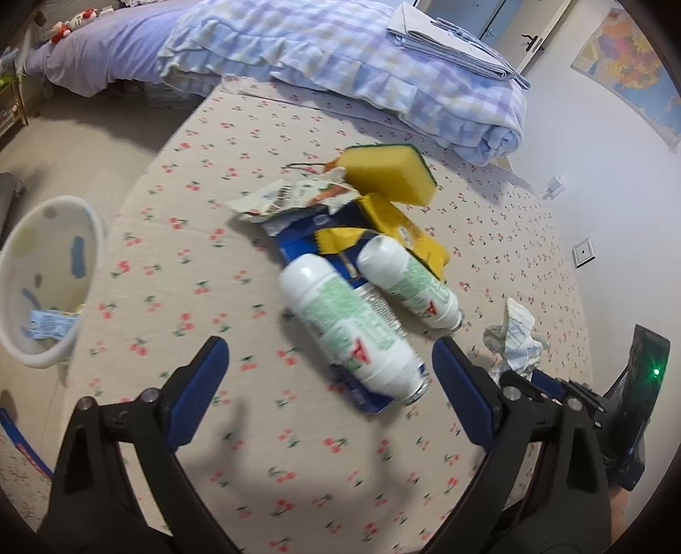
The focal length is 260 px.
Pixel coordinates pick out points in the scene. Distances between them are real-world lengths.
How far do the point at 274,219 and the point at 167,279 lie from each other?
0.099 meters

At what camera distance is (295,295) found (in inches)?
6.12

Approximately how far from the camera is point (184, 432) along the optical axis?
0.063 m

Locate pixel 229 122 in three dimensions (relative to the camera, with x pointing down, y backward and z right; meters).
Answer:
(-0.186, -0.279, -0.128)

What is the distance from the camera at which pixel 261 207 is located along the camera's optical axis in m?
0.217

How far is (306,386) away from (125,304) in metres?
0.154

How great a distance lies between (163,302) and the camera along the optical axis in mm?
169

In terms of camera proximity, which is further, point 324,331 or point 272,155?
point 272,155

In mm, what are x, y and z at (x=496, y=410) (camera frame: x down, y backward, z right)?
(44, -60, 51)

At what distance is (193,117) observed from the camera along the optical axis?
26.7 centimetres

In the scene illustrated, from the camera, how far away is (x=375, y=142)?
0.346 m

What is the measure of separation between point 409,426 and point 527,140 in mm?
1643

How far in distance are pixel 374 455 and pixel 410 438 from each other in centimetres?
3.5

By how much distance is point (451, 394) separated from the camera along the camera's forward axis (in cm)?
8.8

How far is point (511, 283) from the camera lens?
0.997ft

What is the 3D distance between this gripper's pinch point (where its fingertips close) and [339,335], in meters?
0.017

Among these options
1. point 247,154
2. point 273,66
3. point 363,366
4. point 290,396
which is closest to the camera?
point 363,366

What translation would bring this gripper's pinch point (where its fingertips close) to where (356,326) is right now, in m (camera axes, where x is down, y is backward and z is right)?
(-0.002, -0.016, 0.015)

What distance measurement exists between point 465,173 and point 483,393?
42.8 centimetres

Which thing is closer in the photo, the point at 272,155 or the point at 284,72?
the point at 272,155

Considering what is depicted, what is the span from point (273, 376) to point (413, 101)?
1.227ft

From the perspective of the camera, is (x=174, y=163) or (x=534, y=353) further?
(x=174, y=163)

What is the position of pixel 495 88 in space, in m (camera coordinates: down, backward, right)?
(-0.284, -0.279, 0.261)

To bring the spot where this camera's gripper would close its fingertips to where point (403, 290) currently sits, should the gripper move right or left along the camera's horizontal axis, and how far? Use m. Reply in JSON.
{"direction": "right", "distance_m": 0.056}

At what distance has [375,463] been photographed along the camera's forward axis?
0.159 meters

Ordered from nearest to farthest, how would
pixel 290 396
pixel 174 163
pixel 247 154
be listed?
1. pixel 290 396
2. pixel 174 163
3. pixel 247 154

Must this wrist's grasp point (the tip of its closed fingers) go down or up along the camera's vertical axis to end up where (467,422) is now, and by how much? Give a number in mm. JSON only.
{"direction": "down", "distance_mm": 20}
